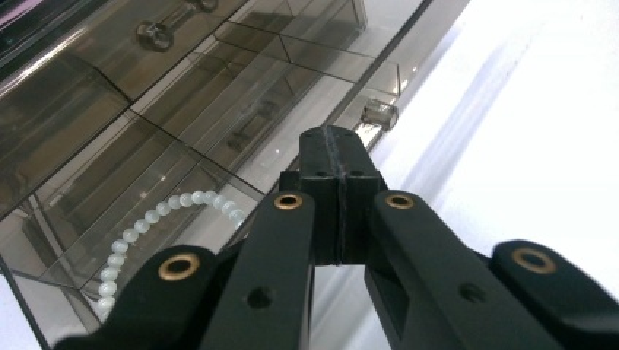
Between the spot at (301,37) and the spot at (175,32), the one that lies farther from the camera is the spot at (301,37).
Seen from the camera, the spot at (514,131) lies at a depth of 144 mm.
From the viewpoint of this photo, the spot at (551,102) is 146 mm away.
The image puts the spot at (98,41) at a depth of 116 mm.
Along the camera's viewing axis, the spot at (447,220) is 131 mm out.
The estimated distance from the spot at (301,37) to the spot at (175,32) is 76 mm.
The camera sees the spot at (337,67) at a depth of 212 mm.
